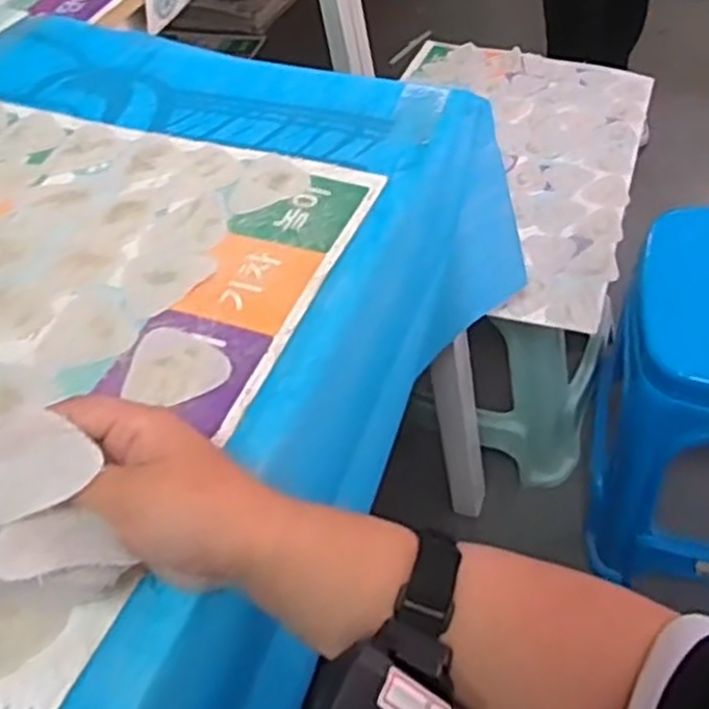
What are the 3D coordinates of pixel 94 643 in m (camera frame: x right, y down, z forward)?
(-0.115, 0.126, 0.433)

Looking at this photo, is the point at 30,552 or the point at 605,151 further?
the point at 605,151

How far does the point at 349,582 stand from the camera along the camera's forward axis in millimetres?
416

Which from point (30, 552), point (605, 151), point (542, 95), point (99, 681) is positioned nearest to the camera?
point (30, 552)

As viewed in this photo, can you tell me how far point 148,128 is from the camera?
2.239 ft

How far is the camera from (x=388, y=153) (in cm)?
60.1

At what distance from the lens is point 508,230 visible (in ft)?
2.47

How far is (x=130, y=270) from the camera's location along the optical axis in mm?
568

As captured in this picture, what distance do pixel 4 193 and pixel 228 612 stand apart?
381 millimetres

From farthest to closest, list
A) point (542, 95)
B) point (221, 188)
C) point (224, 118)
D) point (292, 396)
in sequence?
point (542, 95)
point (224, 118)
point (221, 188)
point (292, 396)

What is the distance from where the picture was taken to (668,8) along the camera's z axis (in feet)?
6.33

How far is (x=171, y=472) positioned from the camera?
0.40 metres

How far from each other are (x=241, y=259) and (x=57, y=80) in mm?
325

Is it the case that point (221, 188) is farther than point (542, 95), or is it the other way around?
point (542, 95)

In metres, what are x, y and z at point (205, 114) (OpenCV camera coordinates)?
(-0.130, -0.213, 0.679)

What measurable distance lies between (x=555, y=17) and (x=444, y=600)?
1334mm

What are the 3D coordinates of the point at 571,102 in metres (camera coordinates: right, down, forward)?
(0.319, -0.371, 1.062)

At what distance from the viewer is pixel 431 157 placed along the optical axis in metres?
0.59

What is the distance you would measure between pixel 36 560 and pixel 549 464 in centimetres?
92.8

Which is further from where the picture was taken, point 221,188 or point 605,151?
point 605,151

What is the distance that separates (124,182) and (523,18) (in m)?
1.57

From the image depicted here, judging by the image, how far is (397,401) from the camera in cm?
59.1

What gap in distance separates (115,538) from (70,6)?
0.66 metres
